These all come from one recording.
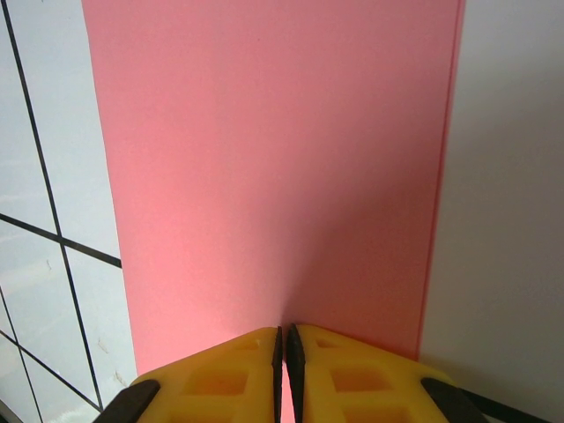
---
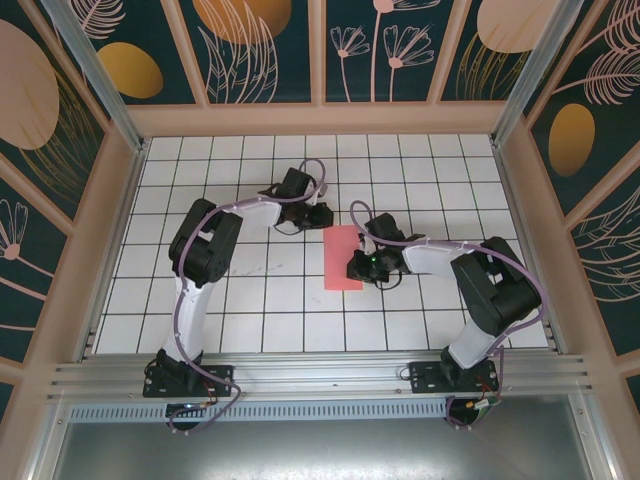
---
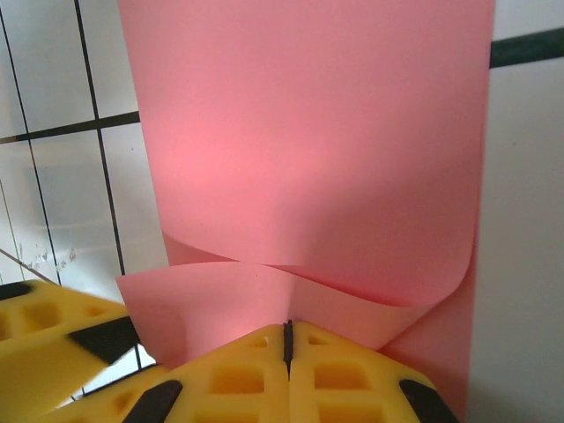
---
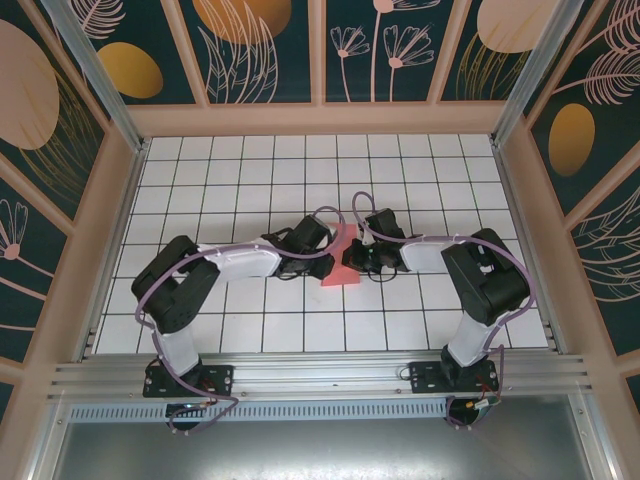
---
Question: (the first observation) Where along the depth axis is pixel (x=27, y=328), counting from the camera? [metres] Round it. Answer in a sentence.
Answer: The depth is 0.21 metres.

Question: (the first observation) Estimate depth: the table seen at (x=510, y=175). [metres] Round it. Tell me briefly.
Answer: 0.06 metres from the camera.

